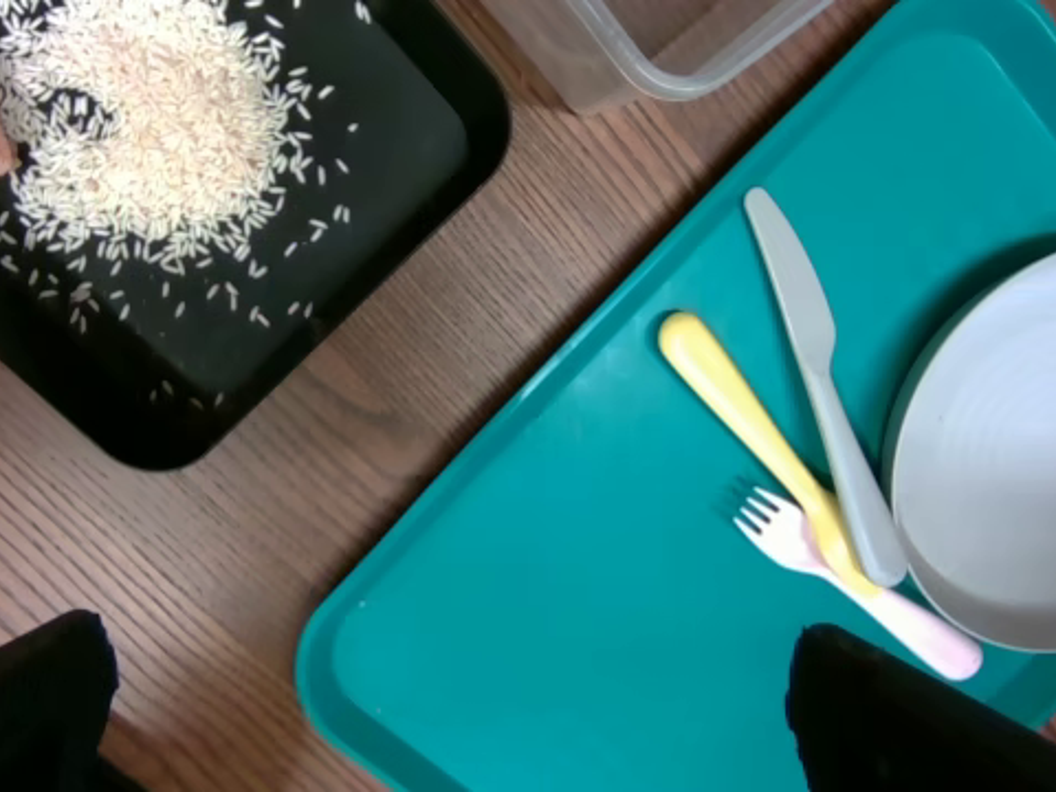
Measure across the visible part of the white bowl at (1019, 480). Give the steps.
Actual size ≈ 17.2 cm
Edge pixels: (1021, 271), (1021, 647)
Apparent size = 647 - 271 = 376 px
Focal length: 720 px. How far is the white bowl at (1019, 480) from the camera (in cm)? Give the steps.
Depth = focal length × actual size / apparent size = 720 × 17.2 / 376 = 32.9 cm
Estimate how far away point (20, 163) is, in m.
0.26
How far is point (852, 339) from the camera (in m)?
0.31
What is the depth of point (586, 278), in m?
0.29
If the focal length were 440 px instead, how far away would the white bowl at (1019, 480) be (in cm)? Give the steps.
Depth = focal length × actual size / apparent size = 440 × 17.2 / 376 = 20.1 cm
